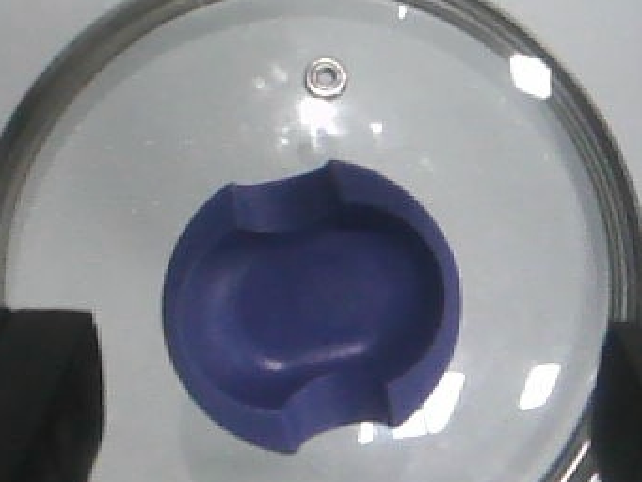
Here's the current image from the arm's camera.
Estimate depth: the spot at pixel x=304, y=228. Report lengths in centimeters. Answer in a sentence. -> That's 19.9 cm.
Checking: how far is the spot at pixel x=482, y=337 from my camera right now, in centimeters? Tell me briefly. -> Around 25.2 cm.
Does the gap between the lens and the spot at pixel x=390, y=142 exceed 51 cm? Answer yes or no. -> no
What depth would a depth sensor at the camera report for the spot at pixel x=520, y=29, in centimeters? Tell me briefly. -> Depth: 24.4 cm.
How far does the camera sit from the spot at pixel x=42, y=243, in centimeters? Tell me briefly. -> 24.8 cm from the camera.
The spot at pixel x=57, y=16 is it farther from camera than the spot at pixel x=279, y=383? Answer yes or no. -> yes
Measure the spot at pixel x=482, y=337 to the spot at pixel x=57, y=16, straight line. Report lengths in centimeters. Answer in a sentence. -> My estimate is 14.3 cm.
